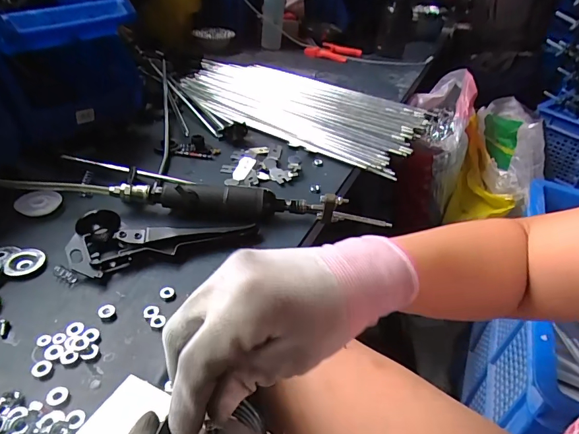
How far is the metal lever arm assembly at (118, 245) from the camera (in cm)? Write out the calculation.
Edge pixels: (85, 275), (255, 225)
Physical size ≈ 19.9 cm
Size in pixels = √((255 − 85)² + (275 − 225)²) = 177 px
Focal length ≈ 400 px
Depth = focal length × physical size ÷ size in pixels = 400 × 19.9 ÷ 177 = 45.0 cm
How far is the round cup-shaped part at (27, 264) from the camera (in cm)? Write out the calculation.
Edge pixels: (2, 270), (46, 256)
Physical size ≈ 4.8 cm
Size in pixels = √((46 − 2)² + (270 − 256)²) = 46 px
Depth = focal length × physical size ÷ size in pixels = 400 × 4.8 ÷ 46 = 41.7 cm
